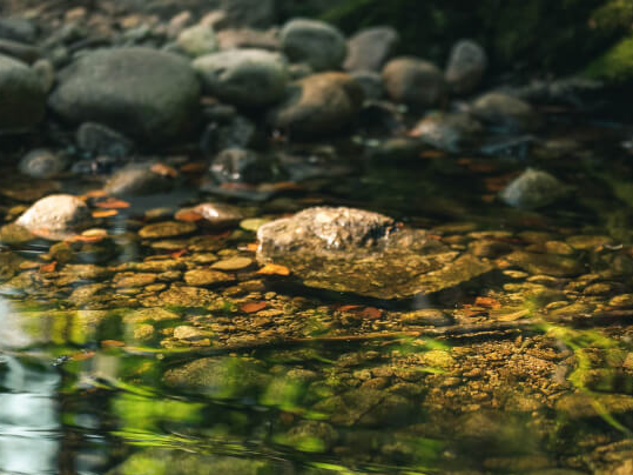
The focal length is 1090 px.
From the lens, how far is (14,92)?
16.7ft

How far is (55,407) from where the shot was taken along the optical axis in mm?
2532

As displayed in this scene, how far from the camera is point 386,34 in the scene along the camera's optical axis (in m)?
6.50

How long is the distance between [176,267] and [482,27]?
359cm

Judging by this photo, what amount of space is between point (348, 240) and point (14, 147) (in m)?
2.21

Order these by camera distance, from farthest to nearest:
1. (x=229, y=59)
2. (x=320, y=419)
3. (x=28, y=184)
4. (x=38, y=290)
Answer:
(x=229, y=59) → (x=28, y=184) → (x=38, y=290) → (x=320, y=419)

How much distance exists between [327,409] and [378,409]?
0.39ft

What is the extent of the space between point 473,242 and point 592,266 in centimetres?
45

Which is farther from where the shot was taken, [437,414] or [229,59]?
[229,59]

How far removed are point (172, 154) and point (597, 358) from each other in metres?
3.00

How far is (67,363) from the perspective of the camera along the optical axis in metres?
2.79

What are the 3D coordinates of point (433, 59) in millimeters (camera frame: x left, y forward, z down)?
(-707, 6575, -1063)

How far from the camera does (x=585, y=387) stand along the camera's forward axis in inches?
101

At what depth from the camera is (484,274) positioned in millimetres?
3427

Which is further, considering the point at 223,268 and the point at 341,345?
the point at 223,268

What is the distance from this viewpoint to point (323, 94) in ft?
18.5

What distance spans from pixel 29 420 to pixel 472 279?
4.87 ft

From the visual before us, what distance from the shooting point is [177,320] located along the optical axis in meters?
3.10

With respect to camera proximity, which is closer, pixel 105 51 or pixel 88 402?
pixel 88 402

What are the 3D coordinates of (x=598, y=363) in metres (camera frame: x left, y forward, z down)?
(-0.71, 2.69, 0.32)

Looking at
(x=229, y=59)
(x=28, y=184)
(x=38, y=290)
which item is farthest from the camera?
(x=229, y=59)

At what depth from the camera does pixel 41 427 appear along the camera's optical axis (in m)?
2.43

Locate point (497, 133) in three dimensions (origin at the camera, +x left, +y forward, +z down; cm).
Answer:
(-95, 571, -54)
